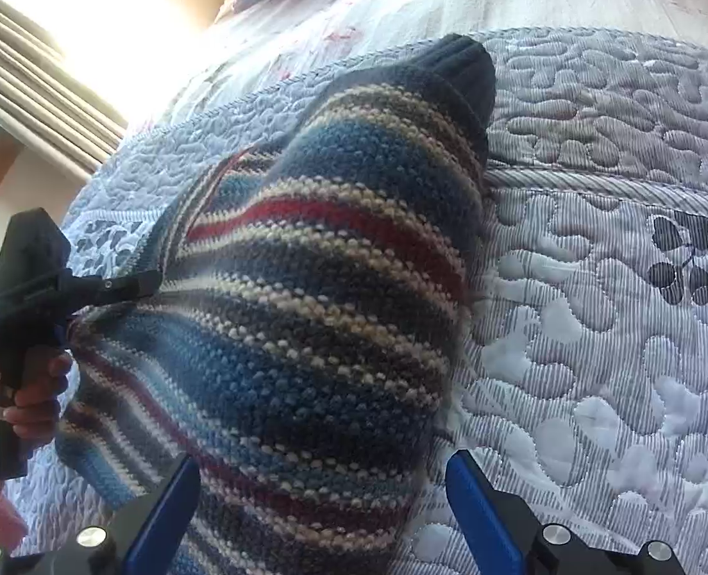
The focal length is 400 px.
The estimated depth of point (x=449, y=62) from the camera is 170 millimeters.
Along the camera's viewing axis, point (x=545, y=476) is 120 millimeters out.
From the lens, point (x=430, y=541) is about 123 millimeters away.
